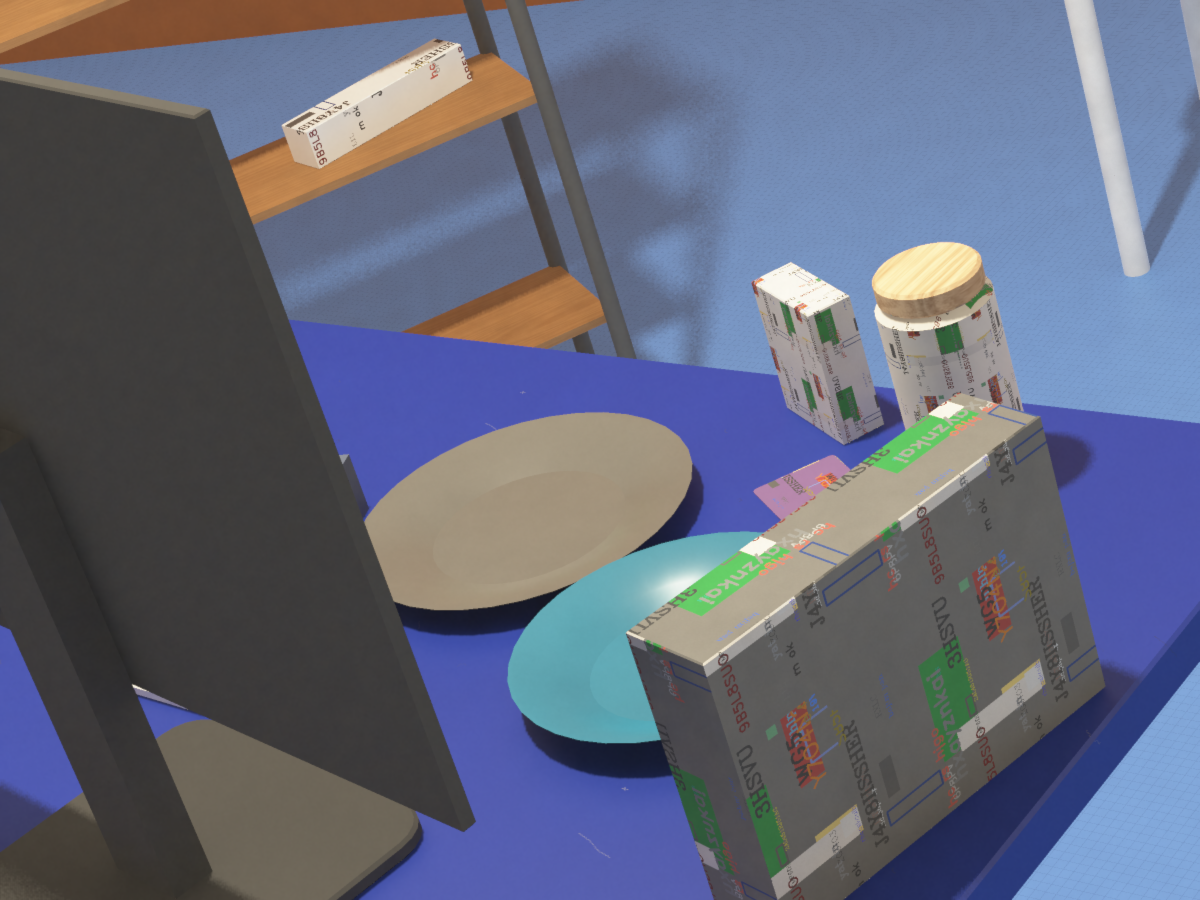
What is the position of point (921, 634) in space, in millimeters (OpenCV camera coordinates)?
(151, 87, 1434)

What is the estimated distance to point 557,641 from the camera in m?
1.682

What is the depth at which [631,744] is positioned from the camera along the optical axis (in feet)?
5.256

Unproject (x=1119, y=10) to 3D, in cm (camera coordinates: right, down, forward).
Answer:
(65.5, -55.4, 384.5)

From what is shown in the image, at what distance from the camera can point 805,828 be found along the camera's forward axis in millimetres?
1414

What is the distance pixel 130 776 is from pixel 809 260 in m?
2.038

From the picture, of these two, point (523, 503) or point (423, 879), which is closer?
point (423, 879)

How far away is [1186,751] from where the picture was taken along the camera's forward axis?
252.4 cm

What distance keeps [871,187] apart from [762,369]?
16.12 inches

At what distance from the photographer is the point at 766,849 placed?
1401mm

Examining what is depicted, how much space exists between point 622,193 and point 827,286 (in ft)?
6.616

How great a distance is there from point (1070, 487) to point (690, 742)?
0.389 metres

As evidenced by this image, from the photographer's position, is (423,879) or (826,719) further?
(423,879)

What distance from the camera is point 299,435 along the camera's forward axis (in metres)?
1.258

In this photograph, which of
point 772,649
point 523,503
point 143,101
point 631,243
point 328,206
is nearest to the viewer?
point 143,101

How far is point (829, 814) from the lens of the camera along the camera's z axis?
56.00 inches

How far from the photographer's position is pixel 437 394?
2010 mm

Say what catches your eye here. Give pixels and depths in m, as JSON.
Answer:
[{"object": "box", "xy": [871, 657], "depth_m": 1.416}]
